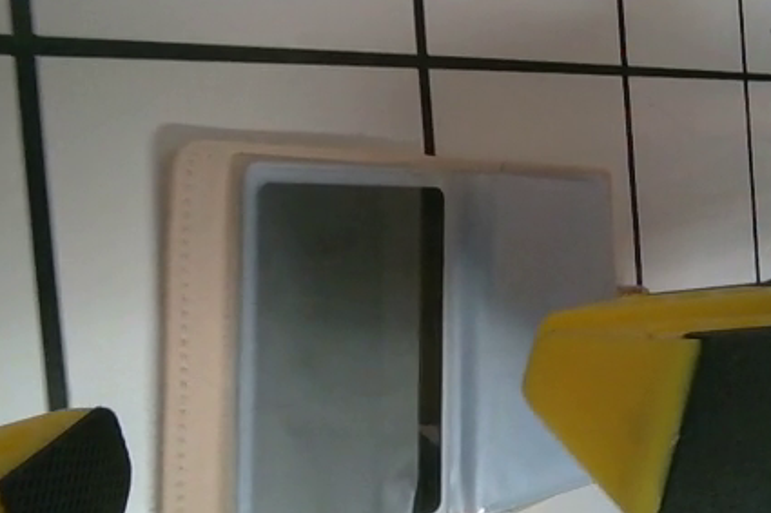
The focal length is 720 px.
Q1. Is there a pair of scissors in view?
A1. No, there are no scissors in view.

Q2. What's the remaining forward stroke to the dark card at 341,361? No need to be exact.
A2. about 7 centimeters

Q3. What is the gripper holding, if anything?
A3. The gripper does not appear to be holding anything.

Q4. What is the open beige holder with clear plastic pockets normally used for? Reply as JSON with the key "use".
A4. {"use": "holding cards or documents"}

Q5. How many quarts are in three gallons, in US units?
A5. 12 quarts

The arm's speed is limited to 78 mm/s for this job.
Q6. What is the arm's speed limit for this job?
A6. 78 mm/s

